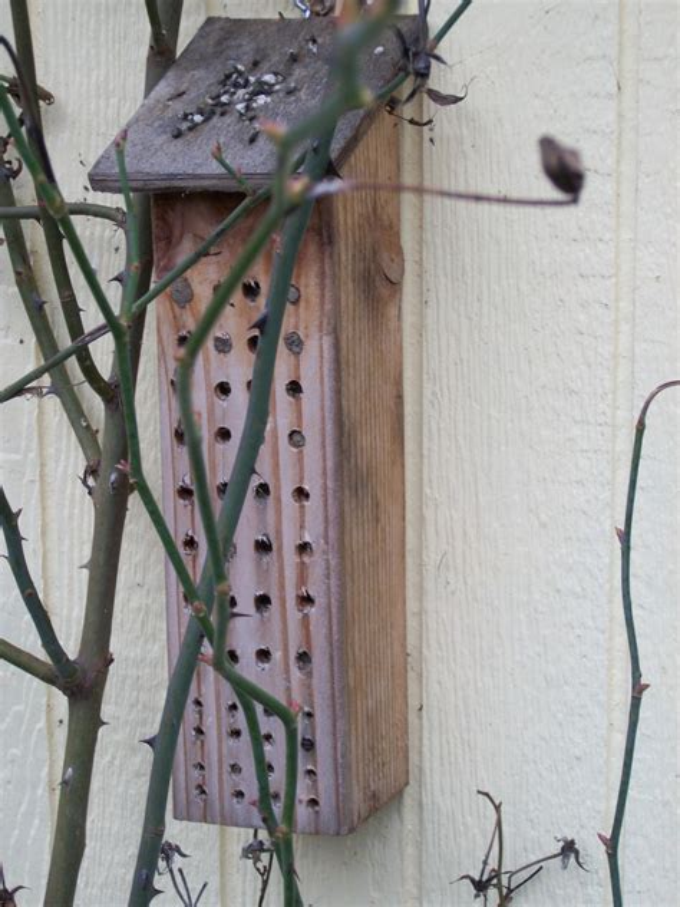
Please work out how wide the wooden bee house at <309, 432> is.
Answer:
10.6 cm.
Q: distance between the wooden bee house at <309, 432> and the weathered wood roof at <235, 104>?
Answer:
14.9 cm.
how big is the wooden bee house at <309, 432> lengthwise
Answer:
36.0 cm.
How long is the weathered wood roof at <235, 104> from one end to the other?
Answer:
16.0 cm.
